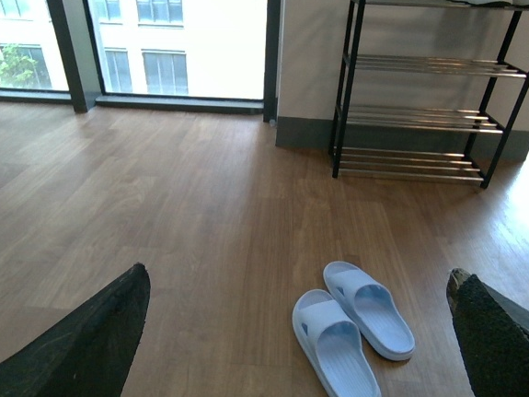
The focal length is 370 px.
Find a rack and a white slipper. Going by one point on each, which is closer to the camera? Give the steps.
Rack: at (426, 166), depth ≈ 121.6 cm
White slipper: at (328, 336), depth ≈ 62.9 cm
Comparison: 62.9 < 121.6
Closer: white slipper
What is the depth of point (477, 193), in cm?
106.3
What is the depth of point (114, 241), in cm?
87.4
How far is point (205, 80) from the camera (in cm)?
169.4
